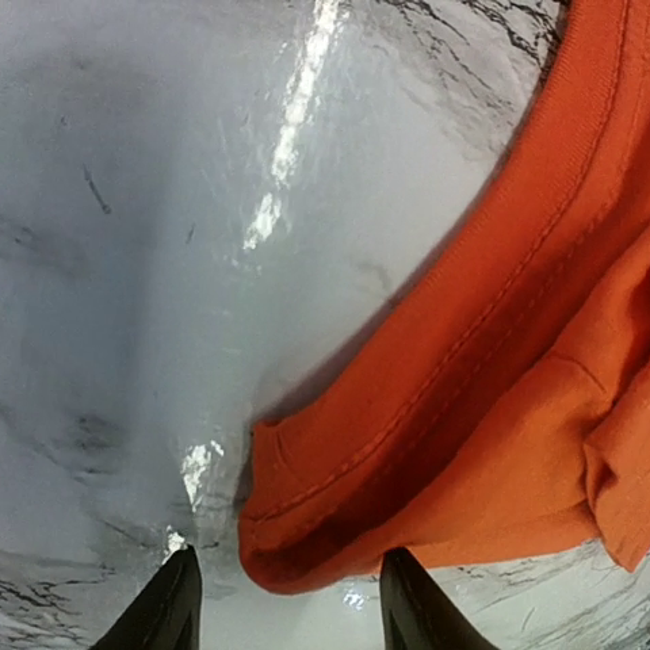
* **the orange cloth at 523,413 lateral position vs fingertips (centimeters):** 4.6 to the right
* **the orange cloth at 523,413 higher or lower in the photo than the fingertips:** higher
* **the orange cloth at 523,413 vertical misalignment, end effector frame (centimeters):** 3.8 up
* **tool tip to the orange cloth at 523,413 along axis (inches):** 0.2
